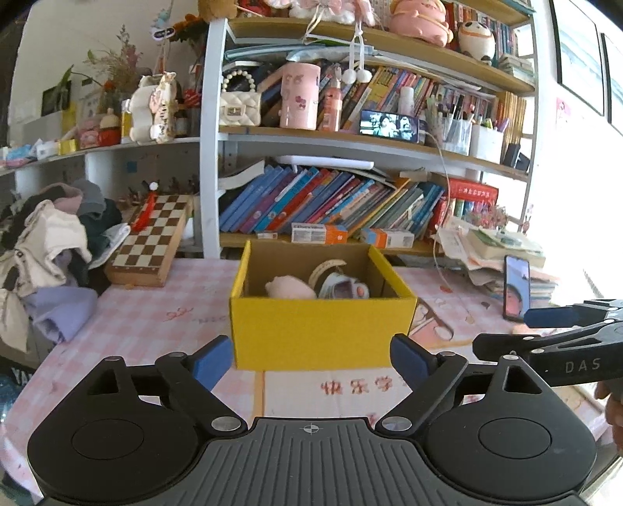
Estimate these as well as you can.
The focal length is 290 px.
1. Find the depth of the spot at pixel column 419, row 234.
84.5 centimetres
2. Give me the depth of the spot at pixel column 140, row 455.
4.3 centimetres
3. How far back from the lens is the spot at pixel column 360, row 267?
56.3 centimetres
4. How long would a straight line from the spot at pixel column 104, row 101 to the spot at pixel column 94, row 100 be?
8.6 centimetres
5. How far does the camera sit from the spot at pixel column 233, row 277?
63.5 centimetres
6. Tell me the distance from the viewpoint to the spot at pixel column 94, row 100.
68.1 centimetres
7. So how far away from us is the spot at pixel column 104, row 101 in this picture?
66.7 centimetres
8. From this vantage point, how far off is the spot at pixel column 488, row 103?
68.9 centimetres
